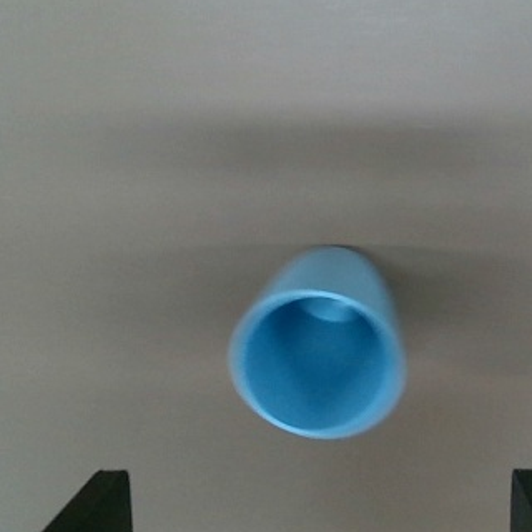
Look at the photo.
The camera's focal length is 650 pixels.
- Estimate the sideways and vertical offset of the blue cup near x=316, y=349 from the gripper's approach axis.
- left by 1.9 centimeters, down by 2.5 centimeters
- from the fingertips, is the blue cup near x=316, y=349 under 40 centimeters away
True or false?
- true
